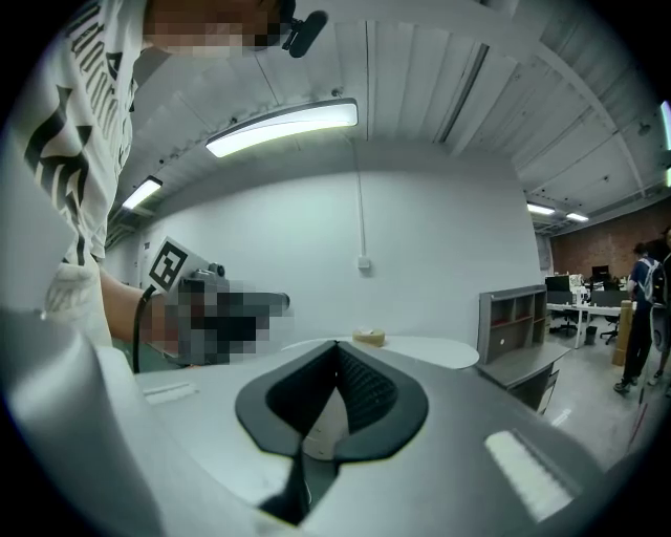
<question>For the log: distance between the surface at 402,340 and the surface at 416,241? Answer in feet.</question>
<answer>Taking depth into account, the surface at 402,340 and the surface at 416,241 are 2.5 feet apart.</answer>
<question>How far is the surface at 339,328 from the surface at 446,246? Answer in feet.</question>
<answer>A string stretched from the surface at 339,328 to the surface at 446,246 would measure 3.6 feet.</answer>
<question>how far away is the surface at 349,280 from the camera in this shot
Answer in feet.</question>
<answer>The camera sees the surface at 349,280 at a depth of 4.1 feet.</answer>
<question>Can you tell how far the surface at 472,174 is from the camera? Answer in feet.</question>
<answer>Seen from the camera, the surface at 472,174 lies at a depth of 3.8 feet.</answer>
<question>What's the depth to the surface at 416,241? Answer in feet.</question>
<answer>In this image, the depth of the surface at 416,241 is roughly 3.9 feet.</answer>
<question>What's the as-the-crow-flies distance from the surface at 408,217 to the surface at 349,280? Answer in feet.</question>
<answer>A string stretched from the surface at 408,217 to the surface at 349,280 would measure 2.3 feet.</answer>
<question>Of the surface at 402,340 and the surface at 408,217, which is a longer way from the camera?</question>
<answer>Comparing the surface at 402,340 with the surface at 408,217, the object at greater depth is the surface at 408,217.</answer>
